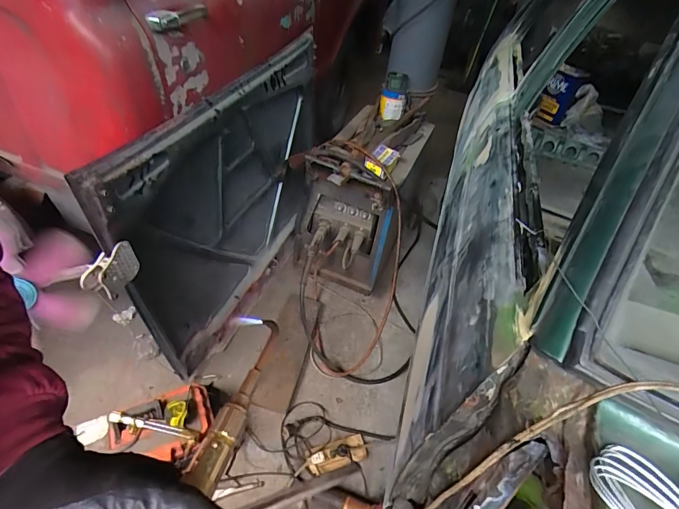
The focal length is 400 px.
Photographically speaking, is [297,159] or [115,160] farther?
[297,159]

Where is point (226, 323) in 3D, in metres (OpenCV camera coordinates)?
(-0.432, 0.263, 1.516)

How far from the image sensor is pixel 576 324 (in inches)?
16.70

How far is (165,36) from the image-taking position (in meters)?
0.916

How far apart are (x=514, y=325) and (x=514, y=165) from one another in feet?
1.458

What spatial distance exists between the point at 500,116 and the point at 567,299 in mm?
762

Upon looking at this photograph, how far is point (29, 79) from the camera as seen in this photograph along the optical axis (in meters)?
0.967

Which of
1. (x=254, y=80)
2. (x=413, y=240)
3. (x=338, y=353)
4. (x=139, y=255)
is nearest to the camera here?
(x=139, y=255)

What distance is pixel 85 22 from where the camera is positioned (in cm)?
80.3

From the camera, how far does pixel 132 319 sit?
5.242 ft

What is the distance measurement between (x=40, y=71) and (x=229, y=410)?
1.027m

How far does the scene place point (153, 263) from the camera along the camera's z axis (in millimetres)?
1154

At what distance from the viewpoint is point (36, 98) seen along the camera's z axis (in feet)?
3.291

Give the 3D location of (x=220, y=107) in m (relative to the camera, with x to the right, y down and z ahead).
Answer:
(-0.343, -0.425, 1.139)

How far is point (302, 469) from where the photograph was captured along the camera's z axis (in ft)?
4.161

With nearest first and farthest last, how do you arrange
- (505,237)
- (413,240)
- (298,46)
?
1. (505,237)
2. (298,46)
3. (413,240)

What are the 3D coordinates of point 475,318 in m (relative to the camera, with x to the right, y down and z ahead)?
(0.185, 0.088, 0.541)

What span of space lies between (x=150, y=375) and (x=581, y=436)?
1.383 metres

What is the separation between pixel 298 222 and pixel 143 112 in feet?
2.653

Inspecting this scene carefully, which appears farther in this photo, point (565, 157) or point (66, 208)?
point (565, 157)

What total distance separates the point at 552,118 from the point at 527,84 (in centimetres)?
111.0

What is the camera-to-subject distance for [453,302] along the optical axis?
25.76 inches

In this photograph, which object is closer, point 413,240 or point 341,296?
point 341,296
